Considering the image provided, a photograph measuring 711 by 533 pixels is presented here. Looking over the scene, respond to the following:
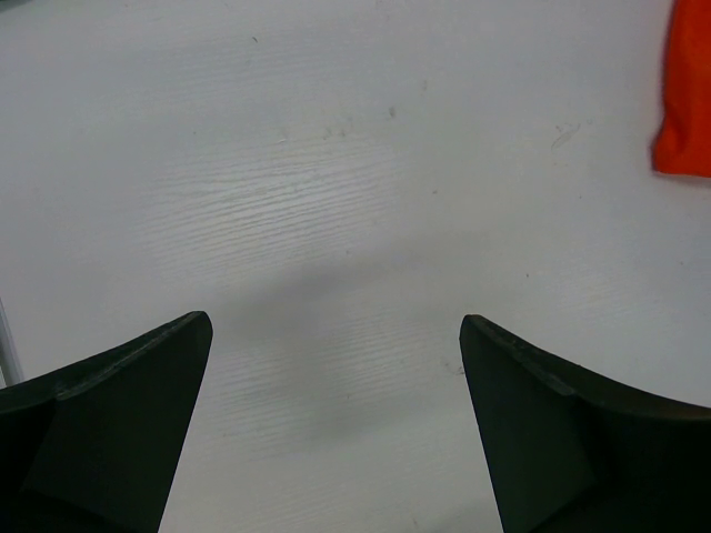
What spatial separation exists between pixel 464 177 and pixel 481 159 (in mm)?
18

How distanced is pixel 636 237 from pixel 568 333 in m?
0.09

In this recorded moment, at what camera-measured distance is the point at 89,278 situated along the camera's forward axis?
0.28 metres

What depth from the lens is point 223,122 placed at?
283 mm

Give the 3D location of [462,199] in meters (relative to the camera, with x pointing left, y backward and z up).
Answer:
(-0.079, -0.308, 0.053)

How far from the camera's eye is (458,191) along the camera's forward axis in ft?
1.01

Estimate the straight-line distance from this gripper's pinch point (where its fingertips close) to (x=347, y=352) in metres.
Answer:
0.16

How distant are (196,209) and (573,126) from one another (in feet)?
0.90

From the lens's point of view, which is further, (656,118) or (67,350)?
(656,118)

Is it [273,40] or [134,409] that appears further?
[273,40]

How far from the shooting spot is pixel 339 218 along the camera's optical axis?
11.71 inches

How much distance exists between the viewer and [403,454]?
12.35 inches

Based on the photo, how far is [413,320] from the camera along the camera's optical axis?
30.9cm

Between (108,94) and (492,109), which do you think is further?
(492,109)

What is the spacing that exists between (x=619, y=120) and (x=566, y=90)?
0.05m

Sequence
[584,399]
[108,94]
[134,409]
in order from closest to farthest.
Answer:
[584,399] < [134,409] < [108,94]

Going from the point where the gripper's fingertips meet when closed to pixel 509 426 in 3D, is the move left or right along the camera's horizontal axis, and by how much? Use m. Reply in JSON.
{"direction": "right", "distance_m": 0.044}

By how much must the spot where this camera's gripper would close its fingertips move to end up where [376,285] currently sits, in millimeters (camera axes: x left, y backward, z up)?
(-23, -154, 8)

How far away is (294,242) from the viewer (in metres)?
0.29

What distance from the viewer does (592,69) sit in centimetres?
31.6

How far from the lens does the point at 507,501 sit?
10.7cm

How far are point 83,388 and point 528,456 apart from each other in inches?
3.65

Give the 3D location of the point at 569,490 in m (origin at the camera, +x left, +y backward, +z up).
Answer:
(-0.039, -0.077, -0.039)

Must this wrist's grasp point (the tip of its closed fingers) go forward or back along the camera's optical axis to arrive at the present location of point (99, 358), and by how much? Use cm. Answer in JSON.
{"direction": "back", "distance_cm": 4.8}

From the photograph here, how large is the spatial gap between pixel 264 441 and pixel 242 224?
14.9 centimetres

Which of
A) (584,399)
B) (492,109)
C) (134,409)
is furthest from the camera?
(492,109)

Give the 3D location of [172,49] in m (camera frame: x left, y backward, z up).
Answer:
(0.115, -0.276, 0.144)
